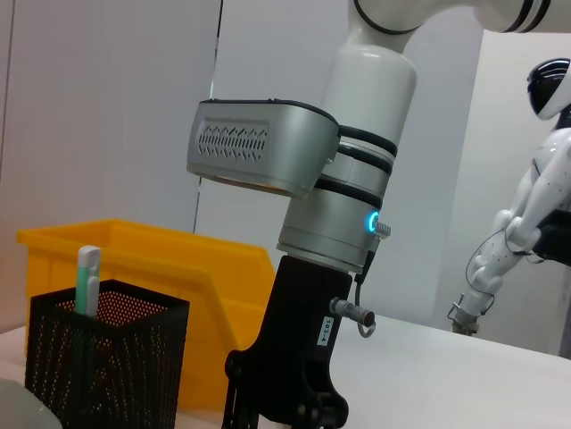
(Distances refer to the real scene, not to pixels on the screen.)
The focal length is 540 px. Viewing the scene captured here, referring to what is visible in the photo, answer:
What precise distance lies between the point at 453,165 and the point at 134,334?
0.59 m

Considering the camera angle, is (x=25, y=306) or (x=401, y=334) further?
(x=401, y=334)

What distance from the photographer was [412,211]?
2.640 feet

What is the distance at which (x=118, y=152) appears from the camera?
2.230 ft

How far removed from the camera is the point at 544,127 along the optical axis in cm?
220.7

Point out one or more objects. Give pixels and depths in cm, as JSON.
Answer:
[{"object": "white-and-green stick", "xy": [87, 280], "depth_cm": 36.6}]

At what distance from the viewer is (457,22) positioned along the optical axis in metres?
0.77

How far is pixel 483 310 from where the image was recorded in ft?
6.27

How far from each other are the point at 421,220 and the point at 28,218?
0.53 metres

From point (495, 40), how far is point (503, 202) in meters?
0.66

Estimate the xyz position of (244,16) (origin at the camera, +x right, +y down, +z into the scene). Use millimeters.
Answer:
(-53, -311, 849)

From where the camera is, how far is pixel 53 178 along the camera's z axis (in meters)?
0.58

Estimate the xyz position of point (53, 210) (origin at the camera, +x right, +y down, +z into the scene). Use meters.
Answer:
(-0.244, -0.007, 0.592)

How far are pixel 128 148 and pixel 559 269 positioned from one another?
2.07 meters

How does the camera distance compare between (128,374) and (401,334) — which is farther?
(401,334)

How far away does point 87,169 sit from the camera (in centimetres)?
63.1

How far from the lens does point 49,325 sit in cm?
33.3

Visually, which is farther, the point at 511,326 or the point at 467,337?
the point at 511,326
